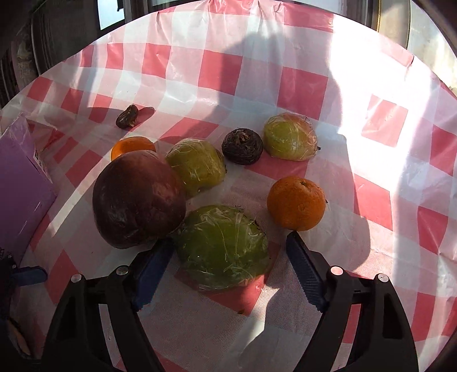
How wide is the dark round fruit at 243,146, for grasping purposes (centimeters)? Maybe 3.8 cm.
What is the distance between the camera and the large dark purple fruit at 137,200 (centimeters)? Maybe 8.1 cm.
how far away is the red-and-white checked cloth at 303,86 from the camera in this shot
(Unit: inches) Its depth is about 6.5 in.
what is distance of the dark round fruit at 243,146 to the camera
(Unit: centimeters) Approximately 15.7 cm.
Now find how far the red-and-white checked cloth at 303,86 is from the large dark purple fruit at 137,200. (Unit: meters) Somewhere around 0.201 m.
